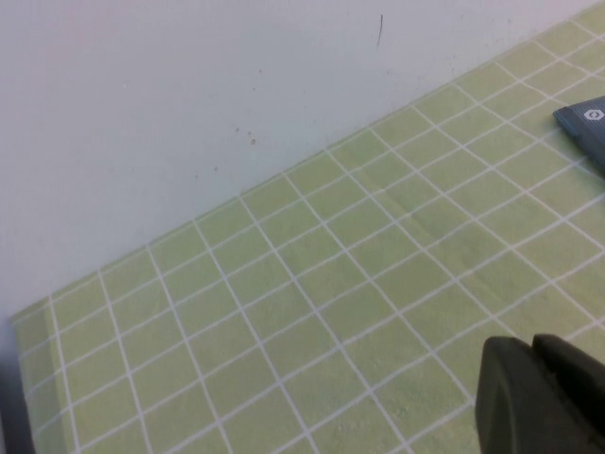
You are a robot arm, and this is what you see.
Comparing pixel (535, 265) and pixel (309, 115), the smaller distance from the camera belongs to pixel (535, 265).
Relative to the camera, pixel (176, 323) sits at a depth of 49 cm.
Judging by eye, pixel (181, 226) is 59 cm from the camera.
